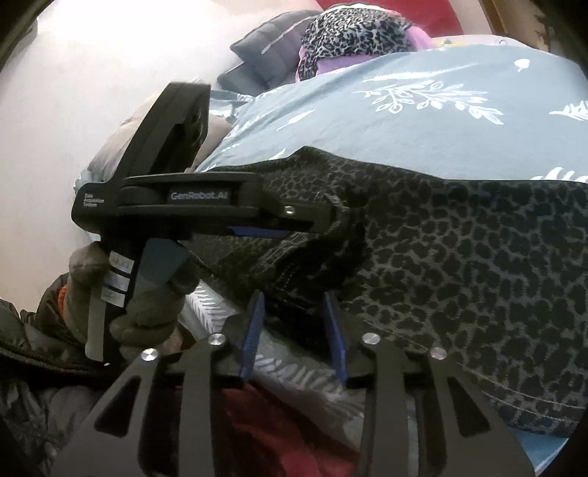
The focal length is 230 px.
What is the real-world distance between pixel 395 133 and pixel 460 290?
9.62 inches

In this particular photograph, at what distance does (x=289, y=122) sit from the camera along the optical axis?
19.84 inches

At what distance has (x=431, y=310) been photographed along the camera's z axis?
0.108 m

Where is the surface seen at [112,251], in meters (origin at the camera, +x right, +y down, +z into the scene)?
(-0.117, 0.008, 0.113)

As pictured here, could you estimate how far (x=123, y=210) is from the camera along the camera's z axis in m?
0.088

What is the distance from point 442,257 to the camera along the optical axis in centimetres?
12.1

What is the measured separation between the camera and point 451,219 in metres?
0.129

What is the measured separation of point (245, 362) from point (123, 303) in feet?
0.335

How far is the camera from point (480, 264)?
0.102m

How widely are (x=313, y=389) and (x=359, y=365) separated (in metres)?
0.071

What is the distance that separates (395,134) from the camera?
0.263 m

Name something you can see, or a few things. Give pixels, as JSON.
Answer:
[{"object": "leopard-print cloth", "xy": [352, 29]}]

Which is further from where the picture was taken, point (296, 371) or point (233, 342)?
point (296, 371)

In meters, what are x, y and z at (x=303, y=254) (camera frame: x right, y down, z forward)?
(0.009, 0.012, 0.177)

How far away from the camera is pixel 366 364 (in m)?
0.069

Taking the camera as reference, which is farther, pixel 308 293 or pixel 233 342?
pixel 308 293

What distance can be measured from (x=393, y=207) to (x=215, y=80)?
4.855 feet

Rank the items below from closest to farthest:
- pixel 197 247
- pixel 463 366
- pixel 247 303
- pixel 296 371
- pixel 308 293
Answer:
pixel 463 366
pixel 296 371
pixel 308 293
pixel 247 303
pixel 197 247
